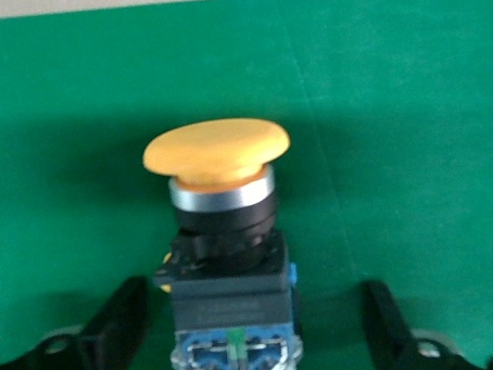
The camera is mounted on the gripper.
What is the distance that the fingertips are from the yellow-capped button at (222,196)? Report lengths in meters. Roughly is fine.
Around 0.07 m.
